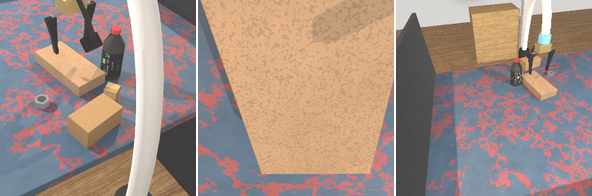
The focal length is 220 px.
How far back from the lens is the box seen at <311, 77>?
5.7 in
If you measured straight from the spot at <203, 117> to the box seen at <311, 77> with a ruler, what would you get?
5.7 in
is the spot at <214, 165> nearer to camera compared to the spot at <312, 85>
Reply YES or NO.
NO
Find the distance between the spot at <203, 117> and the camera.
9.3 in
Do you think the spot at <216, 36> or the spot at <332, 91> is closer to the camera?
the spot at <216, 36>
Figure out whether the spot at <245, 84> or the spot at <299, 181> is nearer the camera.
the spot at <245, 84>
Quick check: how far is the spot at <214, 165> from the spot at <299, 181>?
4.6 in
